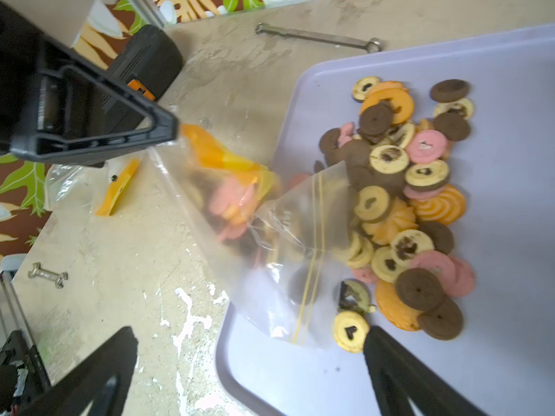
shift to point the gripper at the tray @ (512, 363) - Right: 174 millimetres / down: 67 millimetres
the long wrench @ (372, 46) L/R of the fingertips - Right
fingertips to the long wrench @ (372, 46) along approach axis - 281 millimetres
the tray ahead of fingertips along the tool axis - 34 millimetres
Cam-frame end effector up/down to face the long wrench @ (372, 46) - Up
